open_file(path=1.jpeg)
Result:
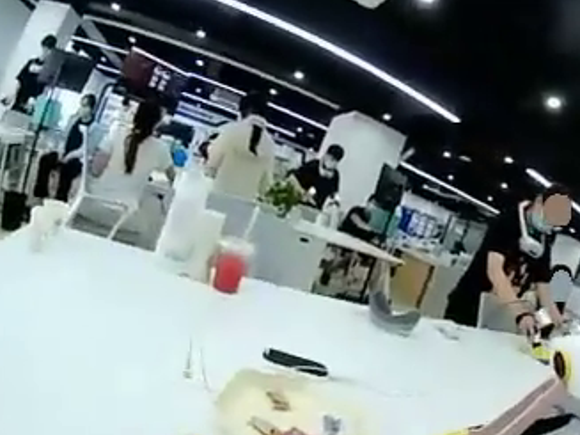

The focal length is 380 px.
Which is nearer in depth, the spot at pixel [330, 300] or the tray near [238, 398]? The tray near [238, 398] is closer.
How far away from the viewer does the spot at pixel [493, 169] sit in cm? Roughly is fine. About 514 centimetres.
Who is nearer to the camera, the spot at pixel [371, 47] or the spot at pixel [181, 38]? The spot at pixel [371, 47].
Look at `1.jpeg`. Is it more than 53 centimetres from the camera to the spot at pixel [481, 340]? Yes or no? Yes
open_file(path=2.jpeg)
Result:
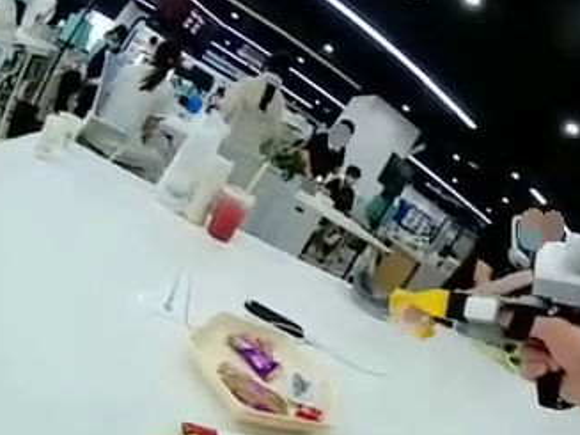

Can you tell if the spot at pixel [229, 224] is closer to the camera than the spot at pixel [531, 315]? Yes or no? No
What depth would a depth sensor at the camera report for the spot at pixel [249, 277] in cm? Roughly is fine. Its depth is about 81 centimetres.
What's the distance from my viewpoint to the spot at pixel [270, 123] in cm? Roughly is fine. Roughly 252 centimetres.
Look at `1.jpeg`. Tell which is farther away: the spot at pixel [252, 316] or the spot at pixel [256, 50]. The more distant is the spot at pixel [256, 50].
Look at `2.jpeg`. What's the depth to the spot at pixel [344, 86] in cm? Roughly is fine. The depth is 612 centimetres.
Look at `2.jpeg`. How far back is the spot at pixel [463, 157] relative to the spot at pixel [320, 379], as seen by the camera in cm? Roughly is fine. My estimate is 487 centimetres.
